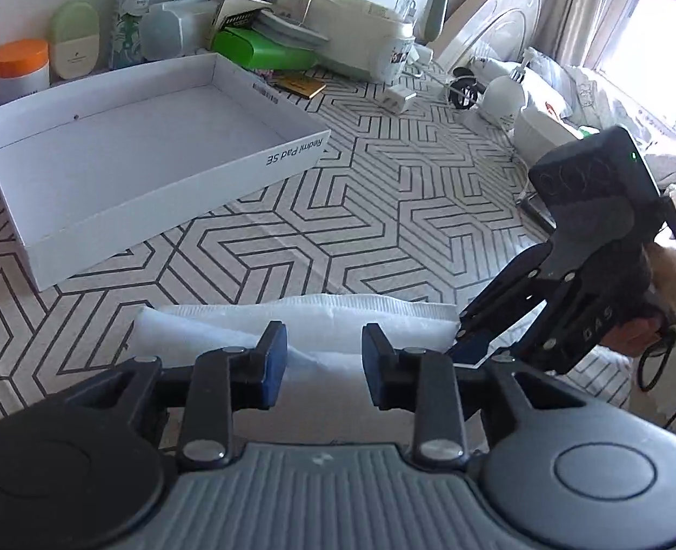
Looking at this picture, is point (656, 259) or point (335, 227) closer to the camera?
point (656, 259)

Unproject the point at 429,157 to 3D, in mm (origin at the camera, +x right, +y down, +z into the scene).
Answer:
(110, -137, 455)

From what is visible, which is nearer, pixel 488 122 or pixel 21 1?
pixel 21 1

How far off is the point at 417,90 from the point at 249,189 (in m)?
0.427

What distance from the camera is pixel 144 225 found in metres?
0.239

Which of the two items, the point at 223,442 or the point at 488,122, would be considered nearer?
the point at 223,442

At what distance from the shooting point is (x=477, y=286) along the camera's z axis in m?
0.331

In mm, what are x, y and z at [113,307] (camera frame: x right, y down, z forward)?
(-132, 22, 212)

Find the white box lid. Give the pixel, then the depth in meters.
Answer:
[144,158], 0.299 meters

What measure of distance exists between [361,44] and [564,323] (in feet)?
1.555

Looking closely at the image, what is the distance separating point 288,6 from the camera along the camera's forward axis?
48.3 cm

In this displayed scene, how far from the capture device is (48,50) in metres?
0.306

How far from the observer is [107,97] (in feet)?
1.023

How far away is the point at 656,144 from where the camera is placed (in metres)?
1.567

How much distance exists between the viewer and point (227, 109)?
37.9 centimetres

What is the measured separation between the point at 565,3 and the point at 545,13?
0.173m

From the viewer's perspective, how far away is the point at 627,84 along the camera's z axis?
2.095 meters

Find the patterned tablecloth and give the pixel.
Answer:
[398, 186]

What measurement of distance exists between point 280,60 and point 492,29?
1227 mm

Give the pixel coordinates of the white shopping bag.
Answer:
(316, 321)
